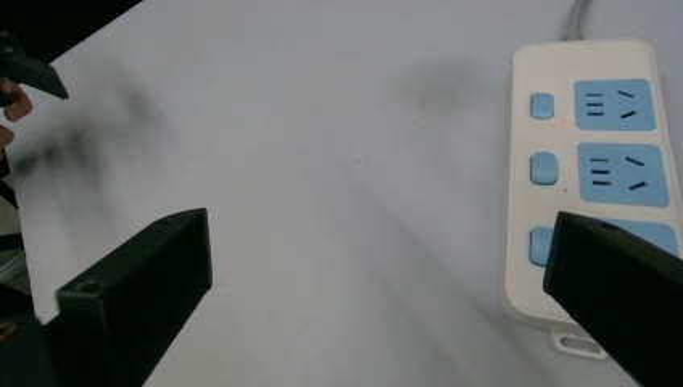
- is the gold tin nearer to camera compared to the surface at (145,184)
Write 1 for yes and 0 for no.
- Not visible.
- Where in the image can you see the power strip?
- (591,194)
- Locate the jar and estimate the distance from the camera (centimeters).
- Not found.
